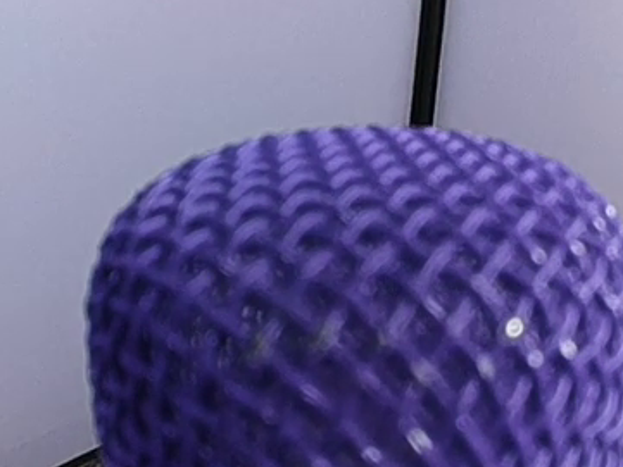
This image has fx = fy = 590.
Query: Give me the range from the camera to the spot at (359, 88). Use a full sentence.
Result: The distance from the camera to the spot at (359, 88) is 85.8cm.
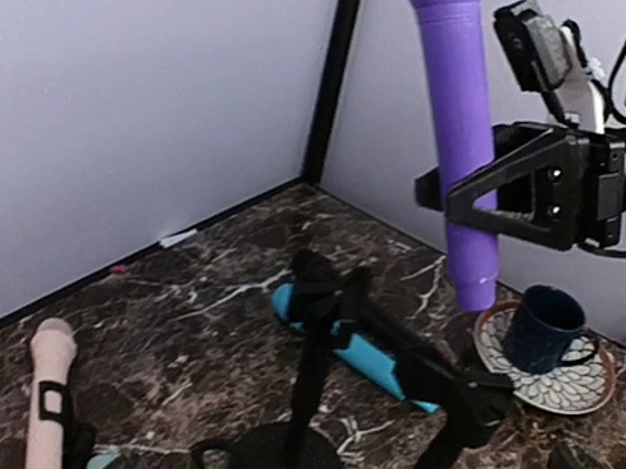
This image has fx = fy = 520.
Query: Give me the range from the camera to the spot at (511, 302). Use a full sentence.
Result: The distance from the camera to the spot at (511, 302) is 70.4cm.
